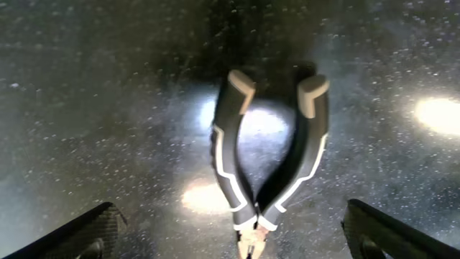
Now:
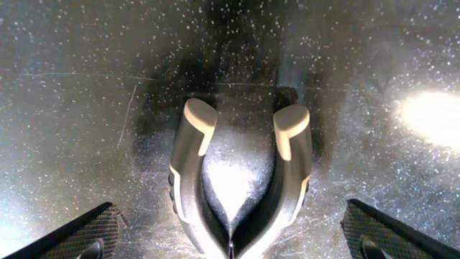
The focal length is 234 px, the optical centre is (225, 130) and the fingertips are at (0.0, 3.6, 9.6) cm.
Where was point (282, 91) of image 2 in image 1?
[304, 65]
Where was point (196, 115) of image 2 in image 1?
[240, 81]
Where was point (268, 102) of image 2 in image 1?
[292, 74]
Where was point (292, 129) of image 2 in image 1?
[316, 90]
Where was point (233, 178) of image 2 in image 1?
[260, 142]
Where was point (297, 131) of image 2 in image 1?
[320, 92]
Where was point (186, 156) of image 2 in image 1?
[230, 114]
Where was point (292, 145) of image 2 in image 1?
[315, 104]
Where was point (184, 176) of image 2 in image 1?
[227, 133]
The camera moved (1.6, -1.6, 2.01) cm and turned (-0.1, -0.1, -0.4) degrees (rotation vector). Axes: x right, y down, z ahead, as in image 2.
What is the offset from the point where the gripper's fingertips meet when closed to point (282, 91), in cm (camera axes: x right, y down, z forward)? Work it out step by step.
Match in image 1: (304, 65)
Lens distortion: small
Corrected for the turn = (304, 65) rotated by (0.1, 0.1, 0.4) degrees = (305, 65)
Disparity in y = 65 - 91 = -26 px
Pixels from centre = 65 - 130 = -65 px
Depth = (focal length * move down - pixels from centre * move ahead) / disparity = (234 * (-1.6) - (-65) * 2.01) / (-26) = (-374.4 - (-130.65)) / (-26) = -243.75 / (-26) = 9.4 cm
Right of the camera = (x - centre x) * depth / focal length = (282 - 225) * 9.4 / 234 = 2.3 cm
Down from the camera = (y - centre y) * depth / focal length = (91 - 130) * 9.4 / 234 = -1.6 cm
Offset = (right, down, depth) - fingertips = (2.3, -1.6, 9.4) - (0.0, 3.6, 9.6) = (2.3, -5.2, -0.2) cm
Between the fingers? no
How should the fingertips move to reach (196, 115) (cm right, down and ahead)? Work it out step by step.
Match in image 1: (240, 81)
Lens distortion: small
Corrected for the turn = (240, 81) rotated by (0.1, 0.1, 0.4) degrees = (241, 81)
Disparity in x = 241 - 196 = 45 px
Pixels from centre = 241 - 225 = 16 px
Depth = (focal length * move right - pixels from centre * move ahead) / disparity = (234 * 1.6 - 16 * 2.01) / 45 = (374.4 - 32.16) / 45 = 342.24 / 45 = 7.6 cm
Right of the camera = (x - centre x) * depth / focal length = (196 - 225) * 7.6 / 234 = -0.9 cm
Down from the camera = (y - centre y) * depth / focal length = (115 - 130) * 7.6 / 234 = -0.5 cm
Offset = (right, down, depth) - fingertips = (-0.9, -0.5, 7.6) - (0.0, 3.6, 9.6) = (-0.9, -4.1, -2.0) cm
Between the fingers? no
